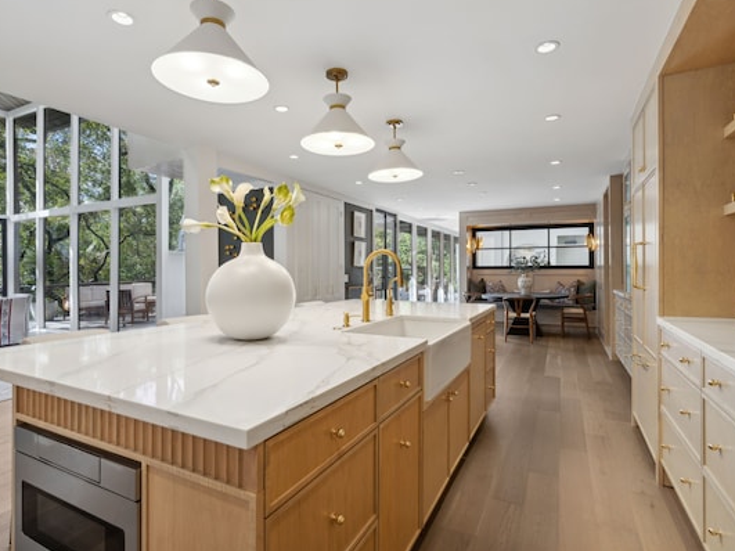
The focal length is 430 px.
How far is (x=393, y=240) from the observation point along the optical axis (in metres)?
9.51

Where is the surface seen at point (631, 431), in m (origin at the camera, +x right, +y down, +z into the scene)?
(1.91, 1.13, 3.16)

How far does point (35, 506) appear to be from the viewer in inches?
50.7

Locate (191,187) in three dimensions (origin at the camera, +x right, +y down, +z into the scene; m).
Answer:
(-1.80, -0.90, 4.31)

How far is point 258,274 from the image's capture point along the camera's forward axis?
1.58m

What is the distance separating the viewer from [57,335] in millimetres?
2049

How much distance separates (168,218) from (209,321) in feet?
12.3

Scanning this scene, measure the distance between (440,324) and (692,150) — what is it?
1.64m

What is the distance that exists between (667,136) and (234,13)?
2.32 m

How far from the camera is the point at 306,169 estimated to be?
5.42 metres

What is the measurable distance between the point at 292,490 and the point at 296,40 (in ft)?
7.48

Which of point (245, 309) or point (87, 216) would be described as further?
point (87, 216)

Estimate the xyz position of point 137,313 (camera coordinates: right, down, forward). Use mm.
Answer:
(-3325, 548, 6075)

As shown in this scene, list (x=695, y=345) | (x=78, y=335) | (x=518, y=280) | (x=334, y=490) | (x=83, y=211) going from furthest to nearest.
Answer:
1. (x=518, y=280)
2. (x=83, y=211)
3. (x=78, y=335)
4. (x=695, y=345)
5. (x=334, y=490)

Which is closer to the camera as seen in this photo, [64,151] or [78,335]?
[78,335]

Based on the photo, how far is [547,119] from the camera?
366 centimetres

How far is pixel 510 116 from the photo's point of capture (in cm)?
360

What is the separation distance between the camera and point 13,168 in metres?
7.80

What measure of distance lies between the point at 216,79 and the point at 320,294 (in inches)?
191

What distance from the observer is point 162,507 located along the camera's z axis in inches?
38.9

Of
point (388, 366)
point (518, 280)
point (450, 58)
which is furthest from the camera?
point (518, 280)

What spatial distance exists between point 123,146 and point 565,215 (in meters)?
8.17

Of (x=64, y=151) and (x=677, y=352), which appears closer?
(x=677, y=352)
